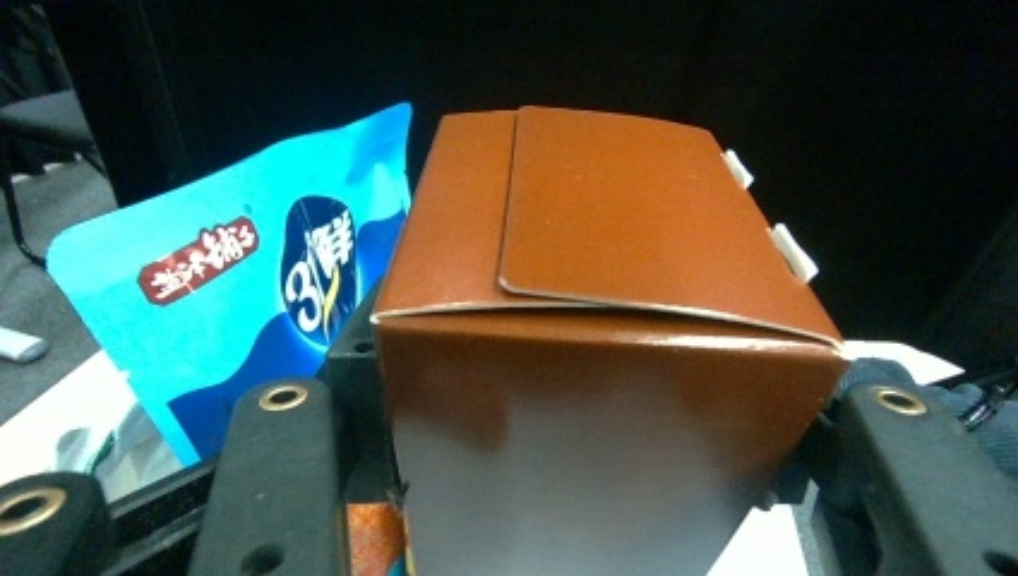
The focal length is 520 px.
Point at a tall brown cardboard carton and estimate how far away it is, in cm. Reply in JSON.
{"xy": [613, 366], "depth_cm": 6.2}
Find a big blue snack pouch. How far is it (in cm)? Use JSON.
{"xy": [217, 277], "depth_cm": 16.2}
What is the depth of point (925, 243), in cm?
101.5
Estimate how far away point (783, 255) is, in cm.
7.5
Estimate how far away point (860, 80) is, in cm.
85.1
